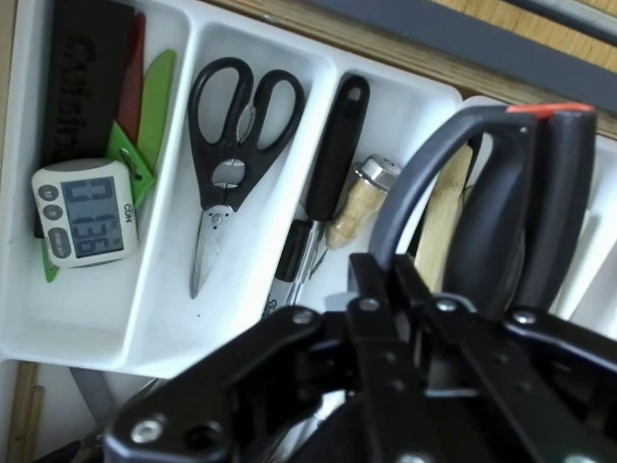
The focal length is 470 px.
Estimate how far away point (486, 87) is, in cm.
30.3
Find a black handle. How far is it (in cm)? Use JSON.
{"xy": [348, 111], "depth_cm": 35.0}
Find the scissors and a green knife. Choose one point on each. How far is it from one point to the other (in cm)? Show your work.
Scissors: at (231, 155), depth ≈ 34.1 cm
Green knife: at (160, 71), depth ≈ 32.2 cm
Offset in the image plane ≈ 7.1 cm
Depth offset = 34.1 - 32.2 = 1.9 cm
Straight-line distance = sqrt(offset in the image plane^2 + depth offset^2) = sqrt(7.1^2 + 1.9^2) = 7.3 cm
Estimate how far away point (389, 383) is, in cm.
8.9
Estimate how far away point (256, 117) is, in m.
0.33
